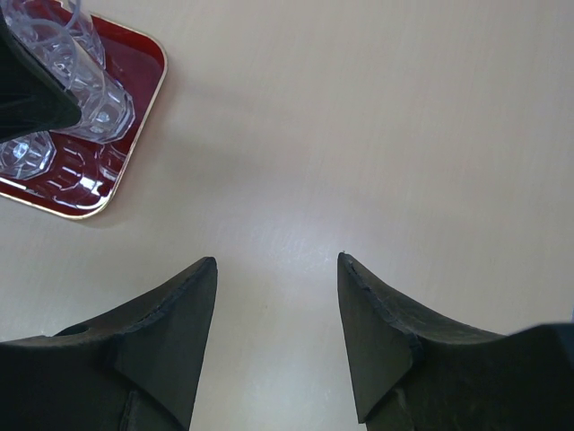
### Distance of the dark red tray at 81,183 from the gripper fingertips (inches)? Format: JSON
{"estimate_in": 9}

